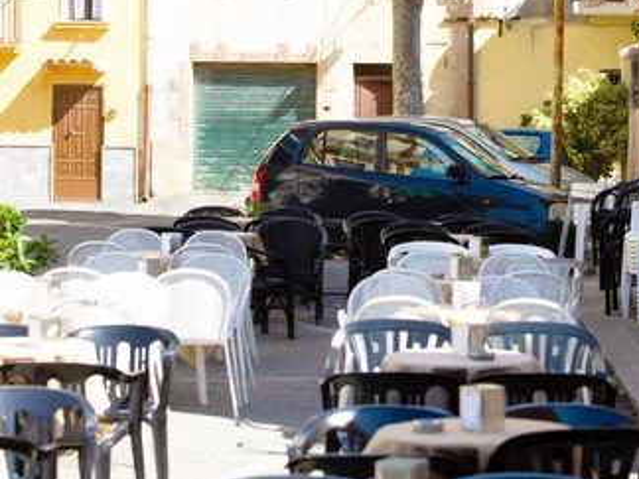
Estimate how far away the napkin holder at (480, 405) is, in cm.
704.1
